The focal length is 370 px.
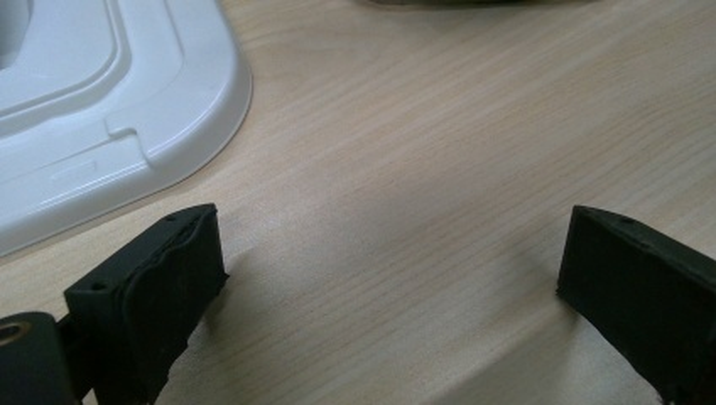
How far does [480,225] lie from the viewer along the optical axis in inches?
4.22

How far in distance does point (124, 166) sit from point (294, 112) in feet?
0.176

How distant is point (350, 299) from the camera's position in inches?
3.85

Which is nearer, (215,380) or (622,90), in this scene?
(215,380)

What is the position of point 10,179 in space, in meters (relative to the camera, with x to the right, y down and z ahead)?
(-0.098, -0.007, 0.103)

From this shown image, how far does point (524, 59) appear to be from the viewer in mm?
136

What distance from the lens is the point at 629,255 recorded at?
0.067 m

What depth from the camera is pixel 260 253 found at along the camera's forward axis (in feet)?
0.339

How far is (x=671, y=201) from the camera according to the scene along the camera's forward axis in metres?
0.110

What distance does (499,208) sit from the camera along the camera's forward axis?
10.9 cm

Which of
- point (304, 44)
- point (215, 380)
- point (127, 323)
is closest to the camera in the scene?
point (127, 323)

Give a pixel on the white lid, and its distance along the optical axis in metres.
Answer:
(102,110), 0.116 metres

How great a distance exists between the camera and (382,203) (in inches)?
4.33

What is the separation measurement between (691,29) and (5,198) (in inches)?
9.47

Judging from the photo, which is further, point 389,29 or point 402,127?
point 389,29

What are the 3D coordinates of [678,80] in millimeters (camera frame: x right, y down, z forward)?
(116, -44, 132)

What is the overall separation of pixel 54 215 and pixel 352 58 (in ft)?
0.347

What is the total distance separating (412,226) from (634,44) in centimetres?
11.8
